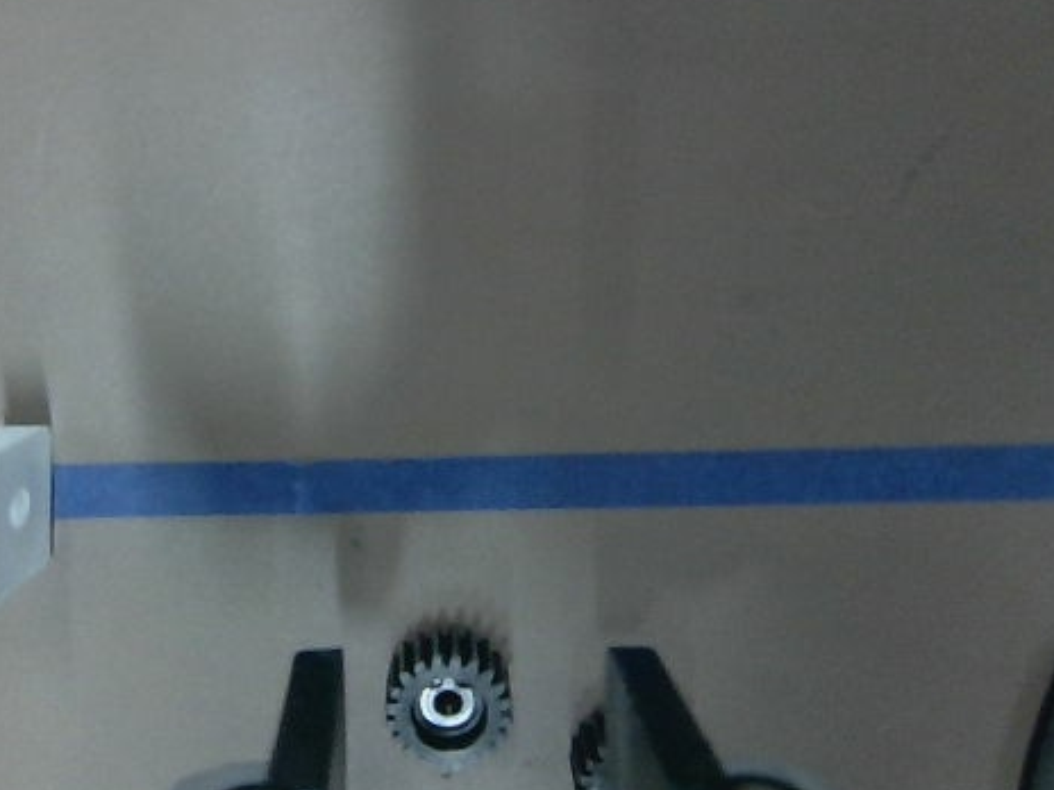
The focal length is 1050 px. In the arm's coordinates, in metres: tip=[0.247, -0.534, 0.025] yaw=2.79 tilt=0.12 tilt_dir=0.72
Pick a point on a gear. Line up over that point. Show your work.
Gear: pixel (448, 702)
Where the gripper would land: (470, 616)
Offset right in the image ≈ -0.004 m
Offset up in the image ≈ -0.015 m
Image right, in the arm's axes = (cos(yaw), sin(yaw)) = (cos(2.79), sin(2.79)) = (-0.939, 0.344)
Image up, in the arm's axes = (-sin(yaw), cos(yaw)) = (-0.344, -0.939)
Move = offset right * image right + offset up * image up = -0.004 * (-0.939, 0.344) + (-0.015) * (-0.344, -0.939) = (0.009, 0.013) m
Target = tip + move = (0.247, -0.534) + (0.009, 0.013) = (0.256, -0.521) m
Distance to move = sqrt(0.009^2 + 0.013^2) = 0.016 m
Lined up already (within 0.02 m)? 0.016 < 0.02, so yes
